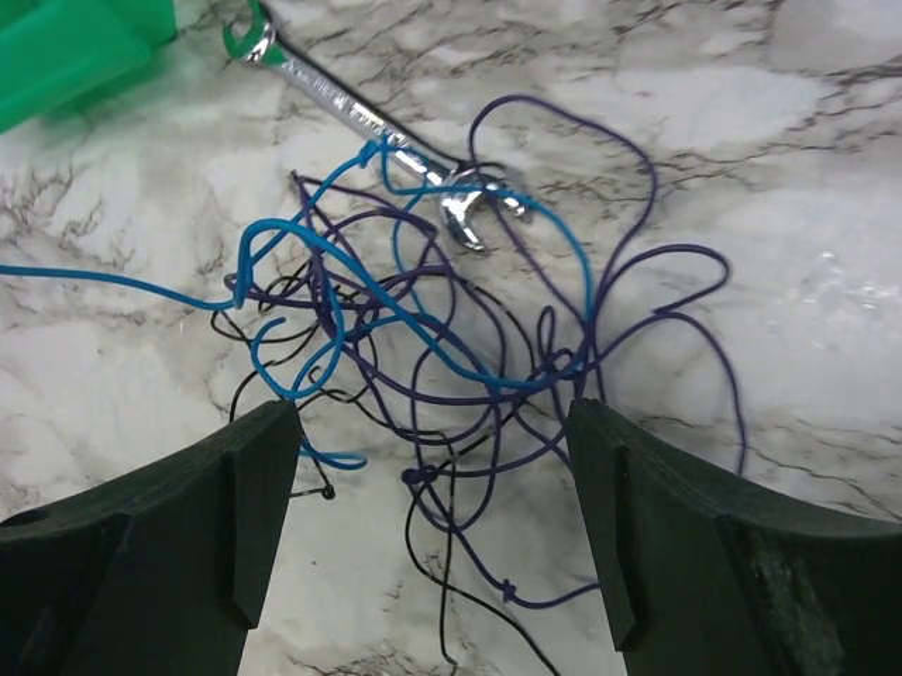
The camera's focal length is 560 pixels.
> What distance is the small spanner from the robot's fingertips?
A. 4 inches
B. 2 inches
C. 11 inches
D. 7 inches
D.
